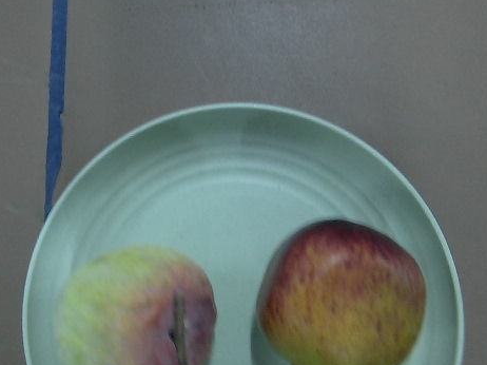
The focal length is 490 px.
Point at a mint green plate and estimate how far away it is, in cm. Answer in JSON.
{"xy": [214, 183], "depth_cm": 28.7}
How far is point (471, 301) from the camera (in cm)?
27.3
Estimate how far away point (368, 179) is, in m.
0.267
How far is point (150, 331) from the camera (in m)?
0.219
